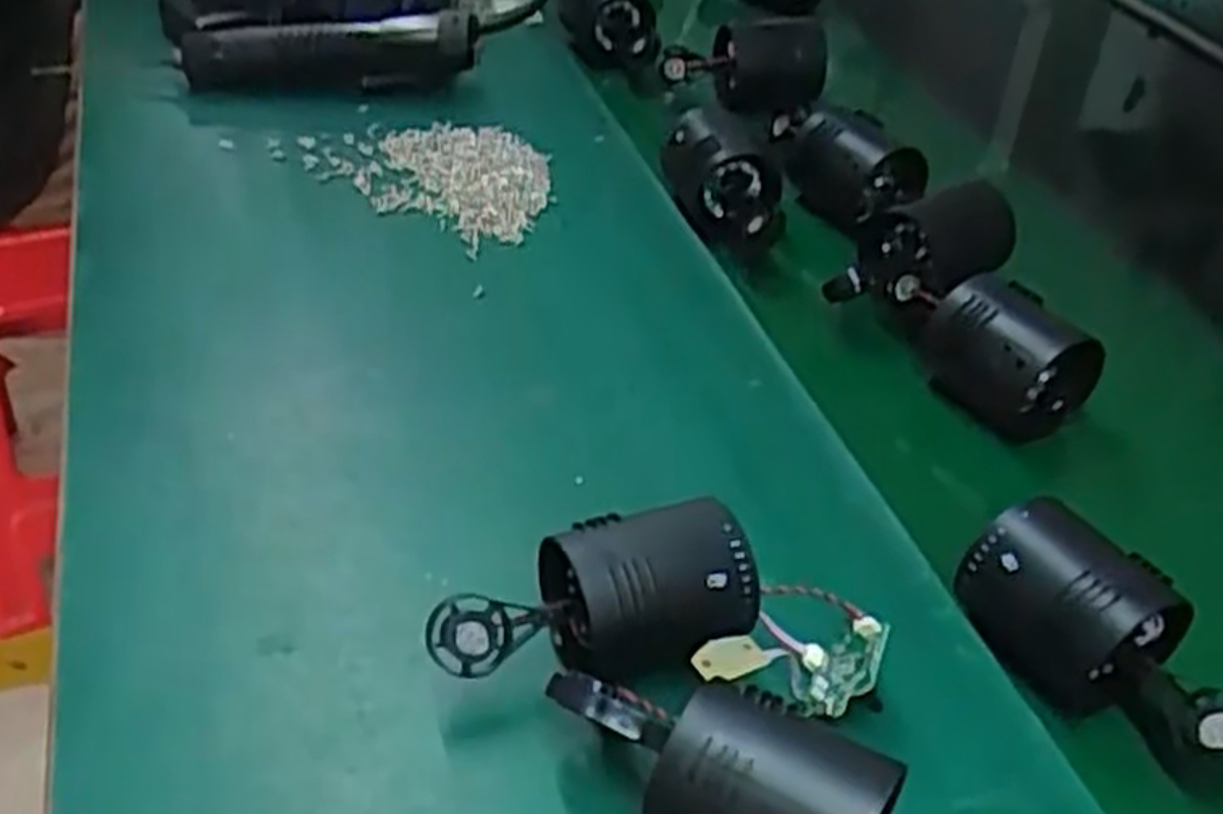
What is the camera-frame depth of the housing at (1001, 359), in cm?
58.8
